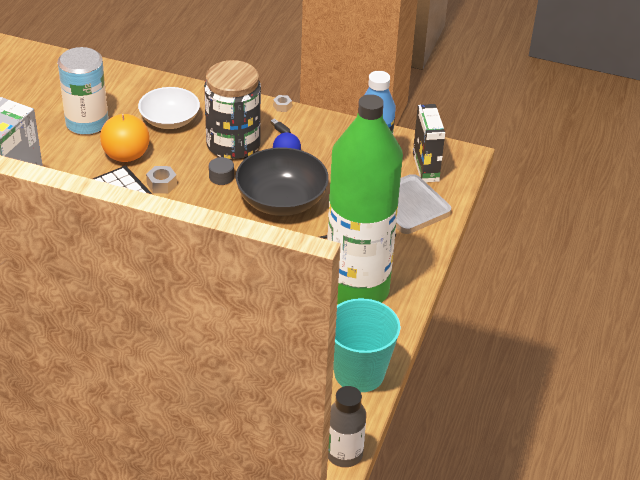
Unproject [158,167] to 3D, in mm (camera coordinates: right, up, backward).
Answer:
(-237, 107, -1877)

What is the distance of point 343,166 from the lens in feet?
5.10

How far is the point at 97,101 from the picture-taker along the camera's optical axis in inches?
75.75

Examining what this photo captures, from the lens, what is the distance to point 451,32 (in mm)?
3606

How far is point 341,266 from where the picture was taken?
1661mm

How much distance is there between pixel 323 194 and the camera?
1875mm

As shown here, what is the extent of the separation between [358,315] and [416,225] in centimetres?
25.6

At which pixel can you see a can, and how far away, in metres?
(83, 90), 1.898 metres

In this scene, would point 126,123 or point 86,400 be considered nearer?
point 86,400

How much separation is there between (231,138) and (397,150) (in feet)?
1.32

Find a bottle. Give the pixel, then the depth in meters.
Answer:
(347, 428), 1.463 meters

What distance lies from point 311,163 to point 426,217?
0.19m

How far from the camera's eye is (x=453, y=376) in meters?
2.66

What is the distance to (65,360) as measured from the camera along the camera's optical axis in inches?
46.16

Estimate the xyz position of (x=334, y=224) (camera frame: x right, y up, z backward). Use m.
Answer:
(0.018, 0.020, -1.627)

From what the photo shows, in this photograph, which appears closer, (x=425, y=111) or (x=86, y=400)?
(x=86, y=400)

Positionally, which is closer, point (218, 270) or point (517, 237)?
point (218, 270)

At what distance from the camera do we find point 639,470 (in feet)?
8.18

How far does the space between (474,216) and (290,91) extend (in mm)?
655
